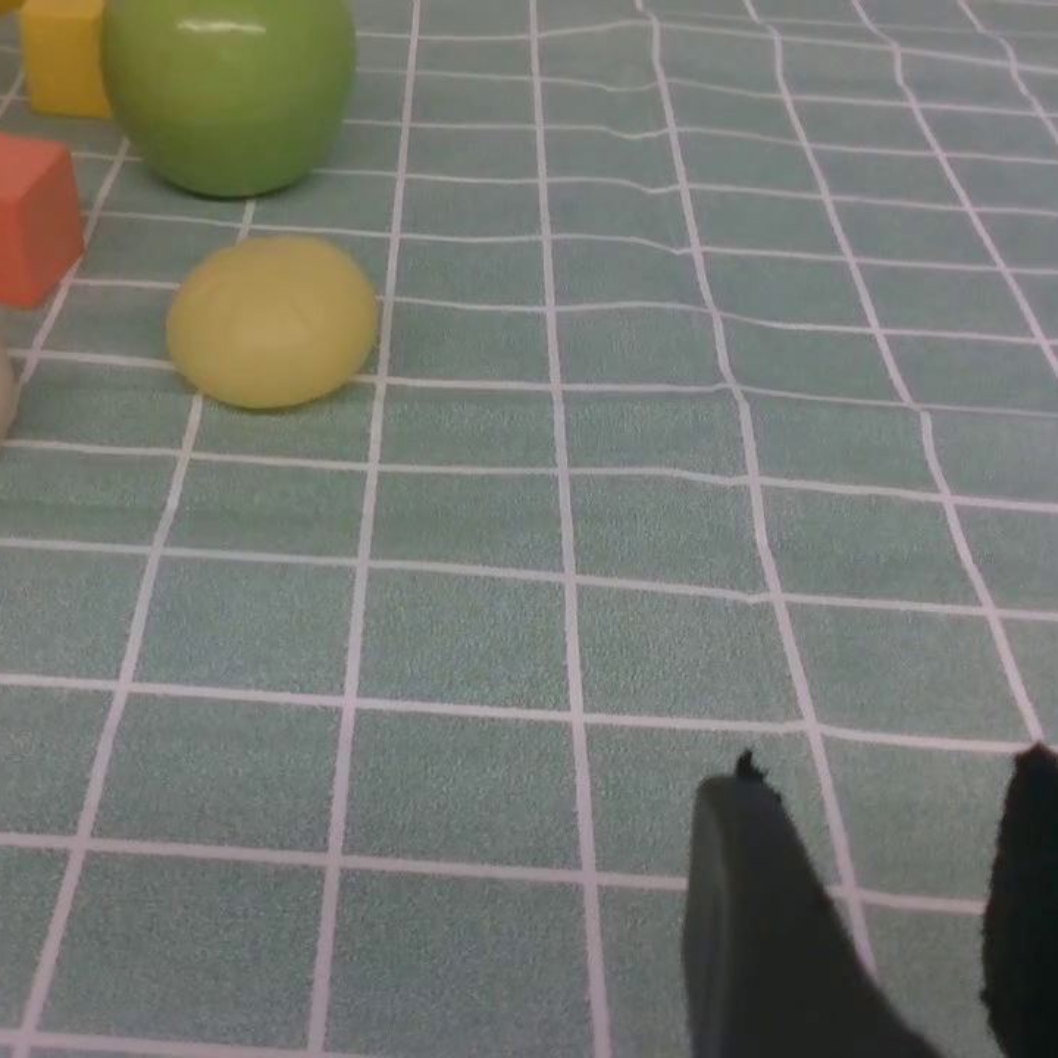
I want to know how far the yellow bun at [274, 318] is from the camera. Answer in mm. It's about 322 mm away.
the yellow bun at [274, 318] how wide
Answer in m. My estimate is 0.053 m.
